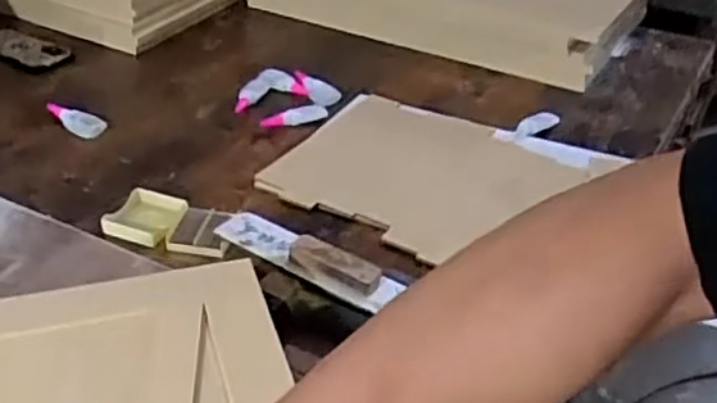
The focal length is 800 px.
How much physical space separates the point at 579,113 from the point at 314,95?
0.390 m

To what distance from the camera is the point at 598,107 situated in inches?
46.77

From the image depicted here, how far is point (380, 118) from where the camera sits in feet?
3.814

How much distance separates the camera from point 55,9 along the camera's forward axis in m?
1.315

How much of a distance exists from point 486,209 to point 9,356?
63.3cm

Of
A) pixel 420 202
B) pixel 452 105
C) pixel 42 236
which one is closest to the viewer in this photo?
pixel 42 236

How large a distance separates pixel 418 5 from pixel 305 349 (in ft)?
2.868

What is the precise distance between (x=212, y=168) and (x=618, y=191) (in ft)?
2.446

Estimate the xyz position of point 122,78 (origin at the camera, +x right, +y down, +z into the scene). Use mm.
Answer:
(-387, -201, 1305)

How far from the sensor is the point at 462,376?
0.323 meters

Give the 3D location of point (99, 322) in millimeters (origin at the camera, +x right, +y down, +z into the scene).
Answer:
(-216, 101, 661)

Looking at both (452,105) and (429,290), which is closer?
(429,290)

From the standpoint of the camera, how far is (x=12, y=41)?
51.79 inches

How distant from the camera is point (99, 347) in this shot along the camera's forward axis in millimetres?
656

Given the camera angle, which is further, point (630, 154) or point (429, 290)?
point (630, 154)

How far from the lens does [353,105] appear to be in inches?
46.28

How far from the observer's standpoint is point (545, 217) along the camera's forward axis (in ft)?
1.139

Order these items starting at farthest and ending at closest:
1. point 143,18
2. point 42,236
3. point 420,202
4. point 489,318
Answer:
point 143,18 → point 420,202 → point 42,236 → point 489,318

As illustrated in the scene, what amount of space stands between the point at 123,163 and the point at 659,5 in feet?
6.033

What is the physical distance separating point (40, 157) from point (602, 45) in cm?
88.2

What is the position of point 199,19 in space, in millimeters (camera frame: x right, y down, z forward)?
(-288, -329, 1448)

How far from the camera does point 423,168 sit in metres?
1.093

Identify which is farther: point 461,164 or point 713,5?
point 713,5
